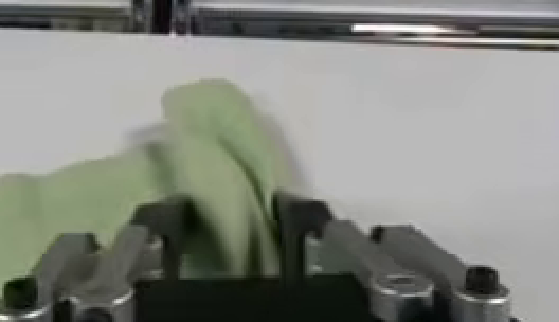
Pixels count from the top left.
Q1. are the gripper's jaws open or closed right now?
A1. the jaws are apart, with some of the green fabric between them.

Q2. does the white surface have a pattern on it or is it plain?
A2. it's plain white with no pattern.

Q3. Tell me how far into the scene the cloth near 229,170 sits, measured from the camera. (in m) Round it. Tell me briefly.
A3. Approximately 0.26 m.

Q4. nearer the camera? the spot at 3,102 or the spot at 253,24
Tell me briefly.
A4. The spot at 3,102 is closest.

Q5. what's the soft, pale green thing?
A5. a piece of cloth

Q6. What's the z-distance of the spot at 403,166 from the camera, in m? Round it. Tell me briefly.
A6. Estimated at 0.26 m.

